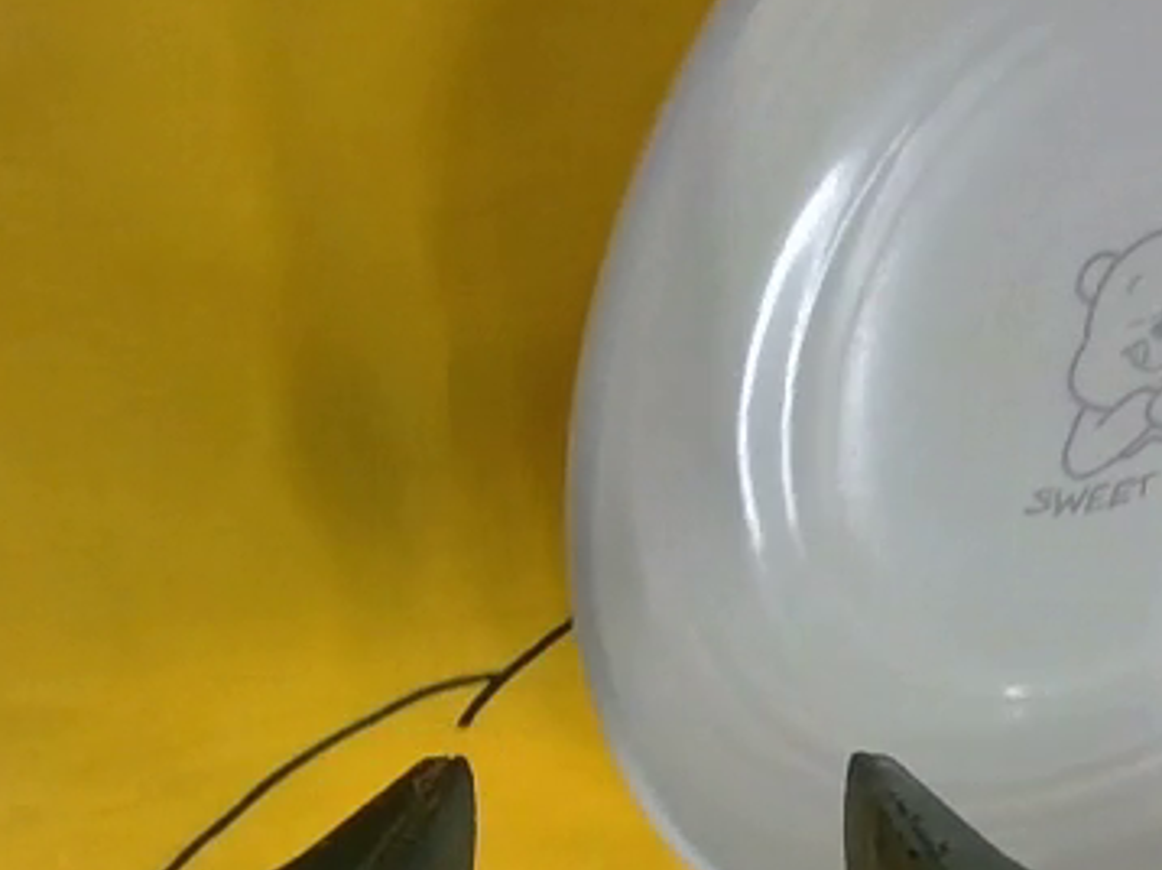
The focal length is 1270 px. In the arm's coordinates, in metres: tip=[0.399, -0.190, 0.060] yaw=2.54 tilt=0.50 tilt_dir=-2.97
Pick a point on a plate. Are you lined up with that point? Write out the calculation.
Plate: pixel (1150, 397)
Spot straight below the gripper: (612, 722)
Error right in the picture ≈ 0.093 m
Error up in the picture ≈ 0.024 m
Picture right, in the arm's axes = (cos(yaw), sin(yaw)) = (cos(2.54), sin(2.54)) = (-0.824, 0.566)
Picture up, in the arm's axes = (-sin(yaw), cos(yaw)) = (-0.566, -0.824)
Move = error right × picture right + error up × picture up = 0.093 × (-0.824, 0.566) + 0.024 × (-0.566, -0.824) = (-0.090, 0.033) m
Goal = tip + move = (0.399, -0.190) + (-0.090, 0.033) = (0.309, -0.157) m
Length of the move = √((-0.090)² + 0.033²) = 0.096 m
Lined up (within 0.02 m)? 0.096 ≥ 0.02, so no
